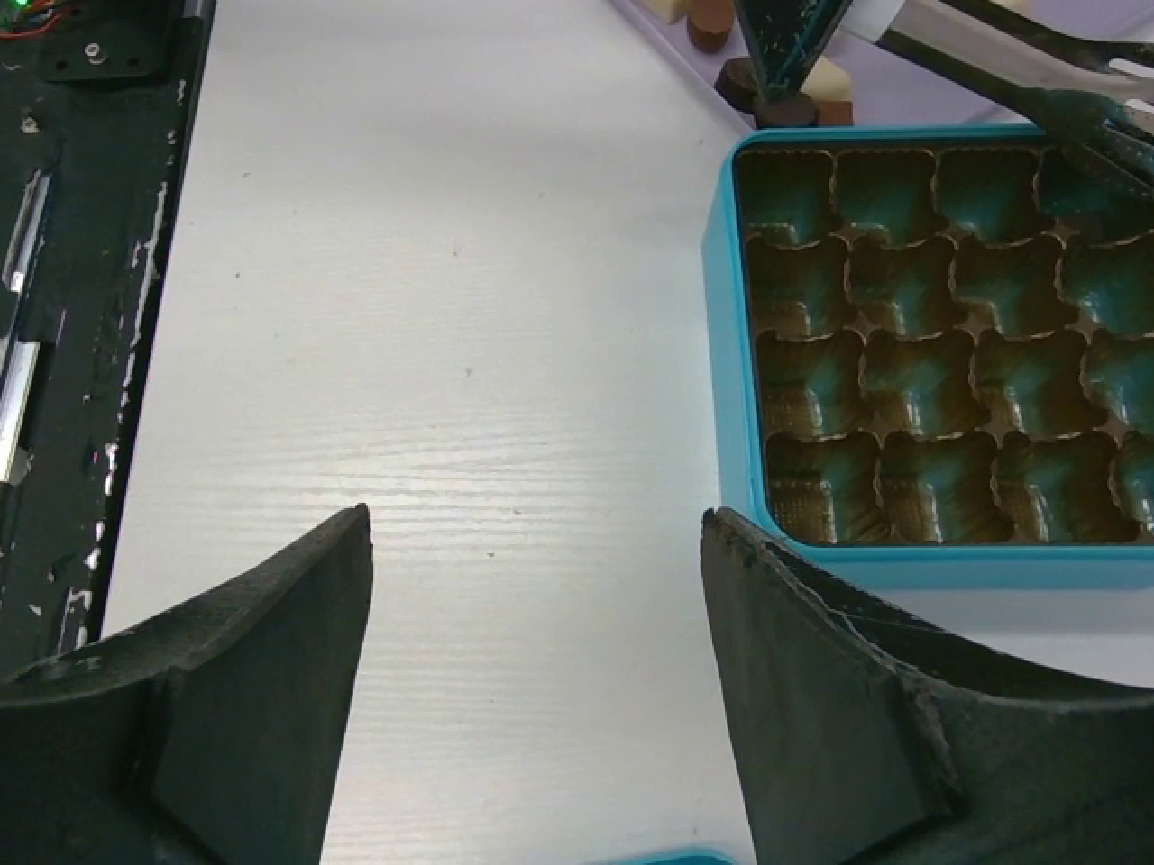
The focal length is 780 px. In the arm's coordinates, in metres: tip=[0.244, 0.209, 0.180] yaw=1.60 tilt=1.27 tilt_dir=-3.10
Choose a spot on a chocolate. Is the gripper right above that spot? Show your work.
Chocolate: at (734, 81)
Spot straight below the gripper: (546, 640)
Offset right in the image: about 0.095 m
Offset up in the image: about 0.272 m
Image right, in the arm's axes = (cos(yaw), sin(yaw)) = (cos(1.60), sin(1.60)) = (-0.029, 1.000)
Image up, in the arm's axes = (-sin(yaw), cos(yaw)) = (-1.000, -0.029)
Move = offset right * image right + offset up * image up = 0.095 * (-0.029, 1.000) + 0.272 * (-1.000, -0.029) = (-0.275, 0.087) m
Goal = tip + move = (0.244, 0.209) + (-0.275, 0.087) = (-0.031, 0.296) m
Distance to move = sqrt((-0.275)^2 + 0.087^2) = 0.288 m
Lined up (within 0.02 m)? 0.288 >= 0.02, so no
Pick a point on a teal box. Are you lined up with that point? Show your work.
Teal box: at (994, 431)
Spot straight below the gripper: (546, 640)
Offset right in the image: about 0.167 m
Offset up in the image: about 0.069 m
Image right, in the arm's axes = (cos(yaw), sin(yaw)) = (cos(1.60), sin(1.60)) = (-0.029, 1.000)
Image up, in the arm's axes = (-sin(yaw), cos(yaw)) = (-1.000, -0.029)
Move = offset right * image right + offset up * image up = 0.167 * (-0.029, 1.000) + 0.069 * (-1.000, -0.029) = (-0.074, 0.165) m
Goal = tip + move = (0.244, 0.209) + (-0.074, 0.165) = (0.170, 0.374) m
Distance to move = sqrt((-0.074)^2 + 0.165^2) = 0.181 m
Lined up (within 0.02 m)? 0.181 >= 0.02, so no
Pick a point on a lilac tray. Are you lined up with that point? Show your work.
Lilac tray: at (904, 94)
Spot straight below the gripper: (546, 640)
Offset right in the image: about 0.184 m
Offset up in the image: about 0.273 m
Image right, in the arm's axes = (cos(yaw), sin(yaw)) = (cos(1.60), sin(1.60)) = (-0.029, 1.000)
Image up, in the arm's axes = (-sin(yaw), cos(yaw)) = (-1.000, -0.029)
Move = offset right * image right + offset up * image up = 0.184 * (-0.029, 1.000) + 0.273 * (-1.000, -0.029) = (-0.278, 0.176) m
Goal = tip + move = (0.244, 0.209) + (-0.278, 0.176) = (-0.034, 0.385) m
Distance to move = sqrt((-0.278)^2 + 0.176^2) = 0.329 m
Lined up (within 0.02 m)? 0.329 >= 0.02, so no
